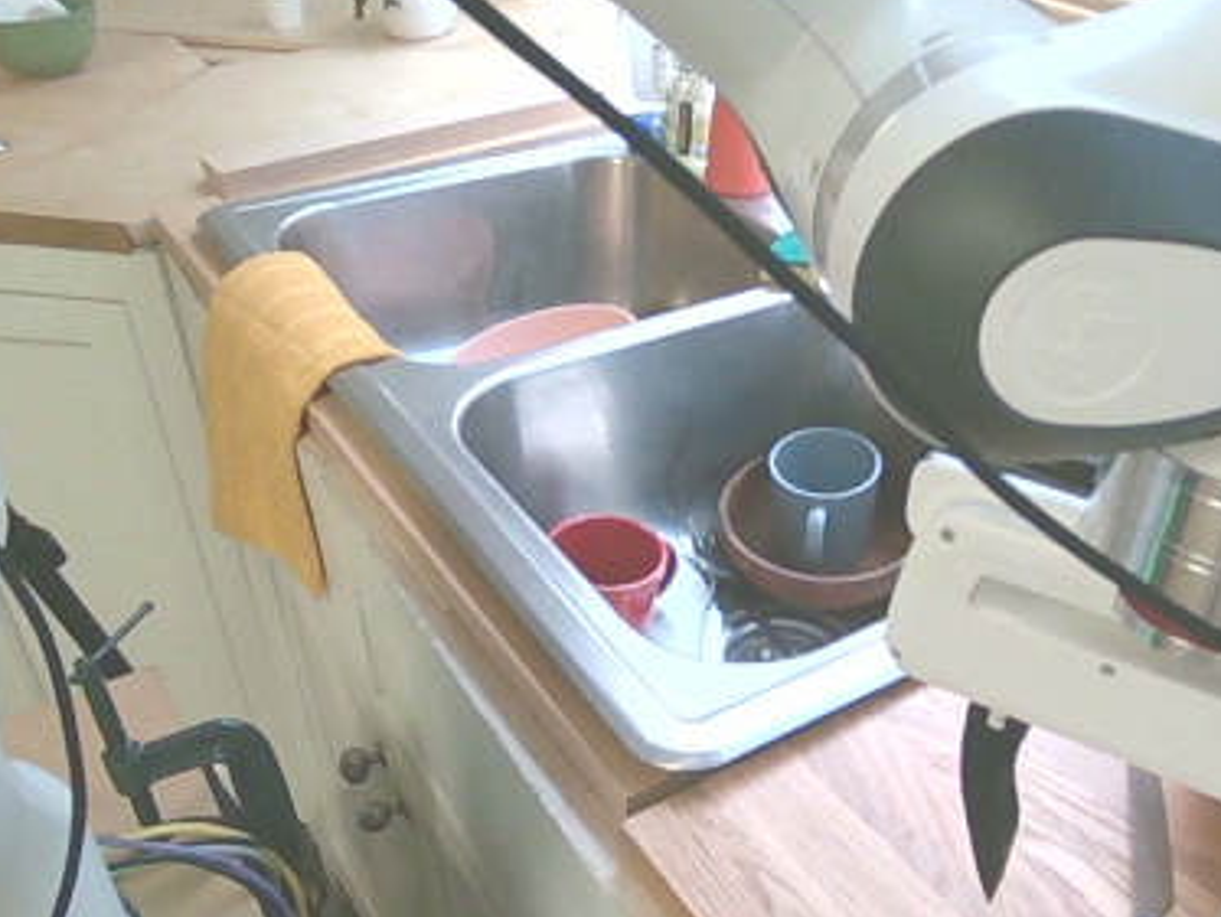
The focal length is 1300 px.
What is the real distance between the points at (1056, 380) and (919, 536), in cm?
14.2
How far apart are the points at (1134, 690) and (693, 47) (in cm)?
23.7
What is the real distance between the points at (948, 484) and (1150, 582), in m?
0.084
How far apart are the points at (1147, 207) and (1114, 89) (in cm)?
3.0
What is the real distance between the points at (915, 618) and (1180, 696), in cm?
8.9
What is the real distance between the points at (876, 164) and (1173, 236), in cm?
6.8
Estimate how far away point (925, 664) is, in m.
0.451
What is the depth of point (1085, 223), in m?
0.271
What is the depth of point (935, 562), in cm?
43.0
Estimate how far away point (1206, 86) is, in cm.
28.1
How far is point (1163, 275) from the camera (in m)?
0.278
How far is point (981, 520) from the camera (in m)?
0.414
